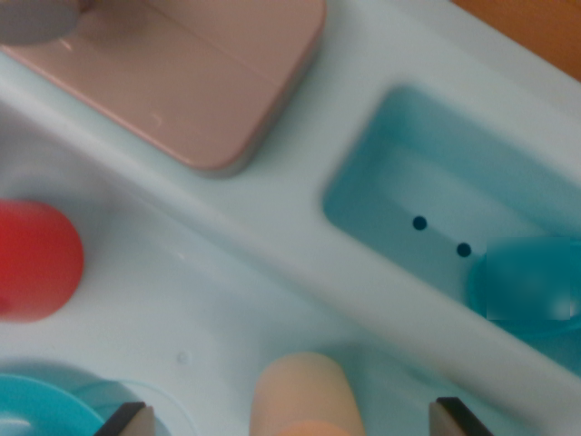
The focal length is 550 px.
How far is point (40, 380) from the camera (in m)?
0.176
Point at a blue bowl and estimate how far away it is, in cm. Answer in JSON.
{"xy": [34, 408], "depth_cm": 17.8}
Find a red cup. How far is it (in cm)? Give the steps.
Location: (41, 249)
Opposite edges: (41, 203), (41, 318)
Apparent size = 318 − 203 = 115 px
Real size ≈ 3.7 cm
Distance = focal length × real size ÷ apparent size = 550 × 3.7 ÷ 115 = 17.7 cm
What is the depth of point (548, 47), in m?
0.241
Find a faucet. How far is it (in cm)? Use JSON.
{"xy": [29, 22], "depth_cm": 9.1}
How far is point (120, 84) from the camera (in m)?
0.116
